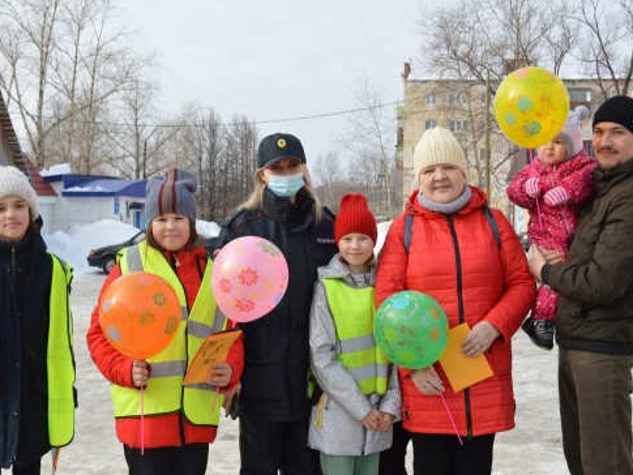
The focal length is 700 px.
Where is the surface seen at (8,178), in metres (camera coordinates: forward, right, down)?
(3.23, -1.45, -0.28)

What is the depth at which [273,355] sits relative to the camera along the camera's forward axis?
3.27 metres

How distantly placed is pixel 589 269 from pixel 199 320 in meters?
1.71

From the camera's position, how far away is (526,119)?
335cm

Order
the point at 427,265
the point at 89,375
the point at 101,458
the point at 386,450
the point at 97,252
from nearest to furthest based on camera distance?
the point at 427,265, the point at 386,450, the point at 101,458, the point at 89,375, the point at 97,252

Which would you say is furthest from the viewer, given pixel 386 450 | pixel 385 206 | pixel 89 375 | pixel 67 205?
pixel 385 206

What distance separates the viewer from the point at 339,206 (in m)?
3.39

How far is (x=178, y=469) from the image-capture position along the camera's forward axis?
10.3ft

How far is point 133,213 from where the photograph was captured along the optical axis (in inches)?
1323

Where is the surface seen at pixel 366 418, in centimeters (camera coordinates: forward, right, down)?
(311, 22, 80)

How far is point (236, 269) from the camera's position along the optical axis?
2.93 metres

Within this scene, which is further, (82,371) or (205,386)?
(82,371)

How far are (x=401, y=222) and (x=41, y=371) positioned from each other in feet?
5.95

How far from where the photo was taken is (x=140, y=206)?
33.5 meters

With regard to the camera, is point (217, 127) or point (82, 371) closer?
point (82, 371)

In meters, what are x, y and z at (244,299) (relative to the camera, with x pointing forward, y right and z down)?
(2.94, -0.30, 0.26)

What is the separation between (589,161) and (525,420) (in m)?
3.21

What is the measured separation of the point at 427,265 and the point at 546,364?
221 inches

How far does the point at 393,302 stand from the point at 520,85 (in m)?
1.35

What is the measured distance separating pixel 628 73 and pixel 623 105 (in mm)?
33967

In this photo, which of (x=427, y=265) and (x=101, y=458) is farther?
(x=101, y=458)

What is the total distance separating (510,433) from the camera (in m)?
5.43

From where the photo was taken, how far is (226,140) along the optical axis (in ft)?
177
